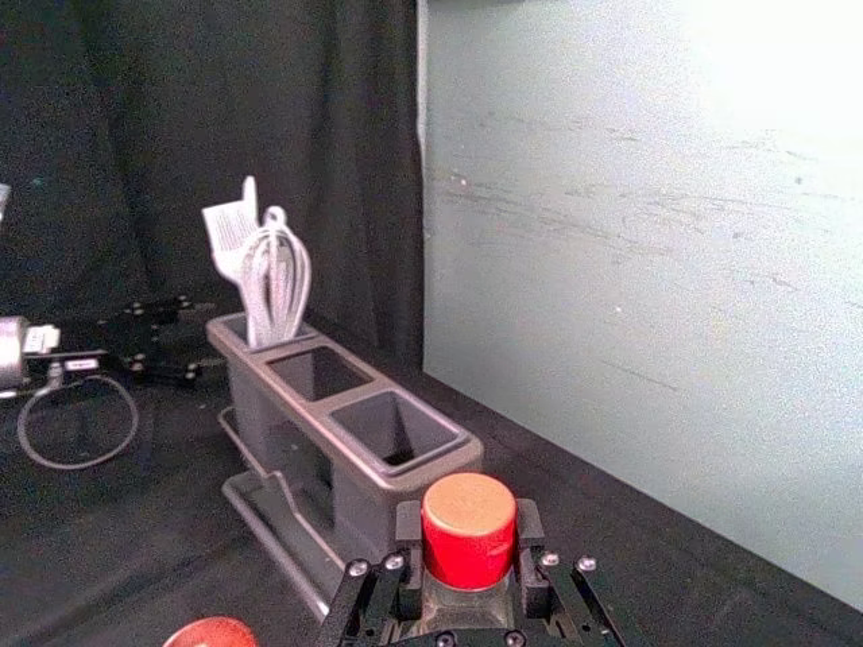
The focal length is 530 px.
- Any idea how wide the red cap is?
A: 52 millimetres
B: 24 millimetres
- B
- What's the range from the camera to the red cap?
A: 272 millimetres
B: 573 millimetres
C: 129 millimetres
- C
